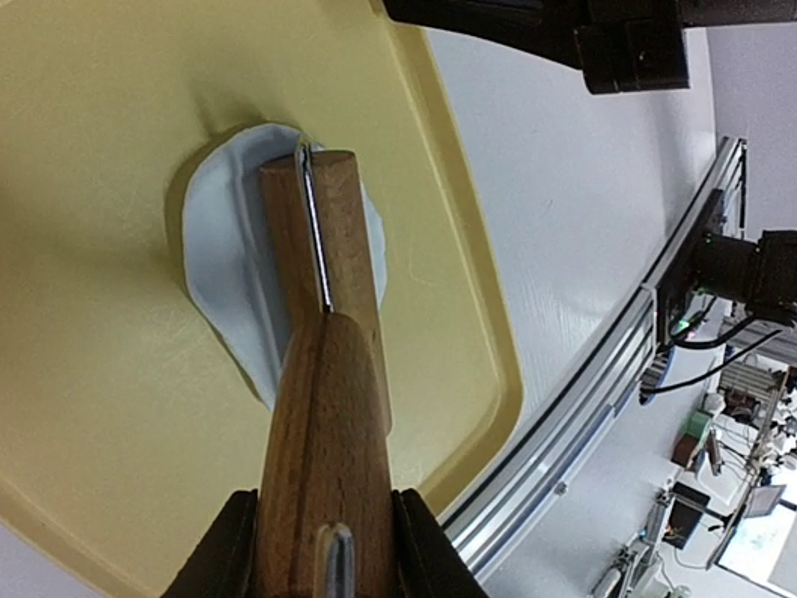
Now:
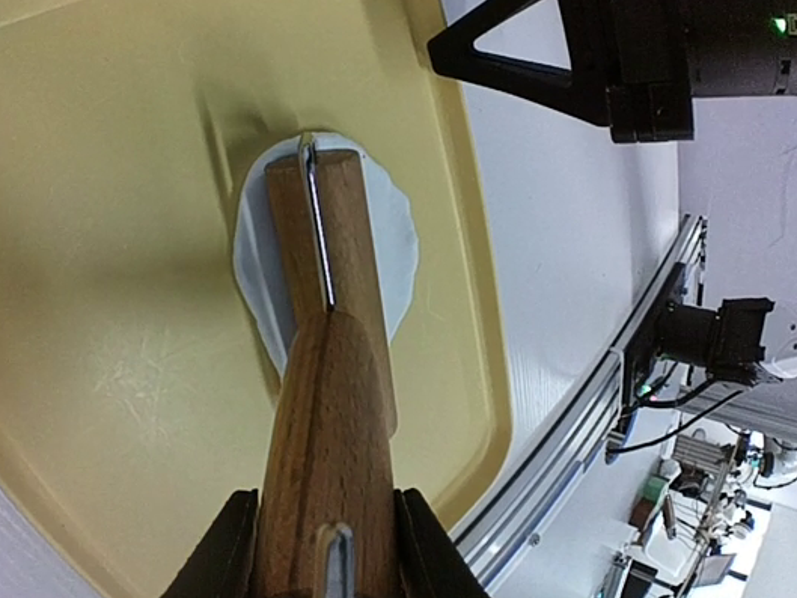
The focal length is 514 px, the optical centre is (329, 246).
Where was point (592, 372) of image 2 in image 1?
[621, 312]
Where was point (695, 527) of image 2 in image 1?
[745, 457]
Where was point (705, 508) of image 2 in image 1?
[757, 435]
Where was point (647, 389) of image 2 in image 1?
[684, 325]
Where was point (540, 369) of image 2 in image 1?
[559, 310]
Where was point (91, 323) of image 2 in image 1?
[37, 319]
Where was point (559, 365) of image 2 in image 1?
[583, 303]
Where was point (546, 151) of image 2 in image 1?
[549, 80]
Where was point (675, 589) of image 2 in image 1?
[725, 520]
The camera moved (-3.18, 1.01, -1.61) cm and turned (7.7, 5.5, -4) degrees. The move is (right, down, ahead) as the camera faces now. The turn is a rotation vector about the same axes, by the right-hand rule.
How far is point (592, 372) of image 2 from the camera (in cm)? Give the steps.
Match in image 1: (621, 312)
Lens distortion: too large to triangulate
Depth by eye ≈ 40.5 cm
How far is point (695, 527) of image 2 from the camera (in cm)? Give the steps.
Match in image 1: (745, 457)
Lens distortion: too large to triangulate
Depth by eye ≈ 198.3 cm
